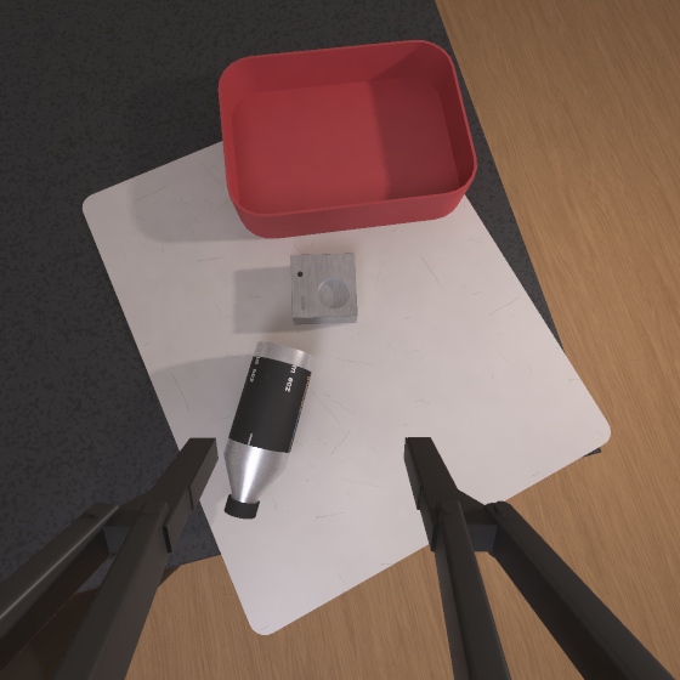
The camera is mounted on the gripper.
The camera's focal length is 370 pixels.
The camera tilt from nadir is 12°.
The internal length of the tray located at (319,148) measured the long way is 266 millimetres.
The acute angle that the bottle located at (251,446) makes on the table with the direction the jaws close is 76°.
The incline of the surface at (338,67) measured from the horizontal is 90°.
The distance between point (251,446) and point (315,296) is 161 millimetres.
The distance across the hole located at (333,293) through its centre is 35 millimetres.
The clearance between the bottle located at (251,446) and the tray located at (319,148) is 132 millimetres.
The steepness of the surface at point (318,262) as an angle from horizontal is 0°.
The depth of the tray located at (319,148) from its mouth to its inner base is 46 millimetres.
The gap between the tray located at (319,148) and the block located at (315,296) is 36 millimetres.
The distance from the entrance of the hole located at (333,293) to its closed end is 8 millimetres.
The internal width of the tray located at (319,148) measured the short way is 199 millimetres.
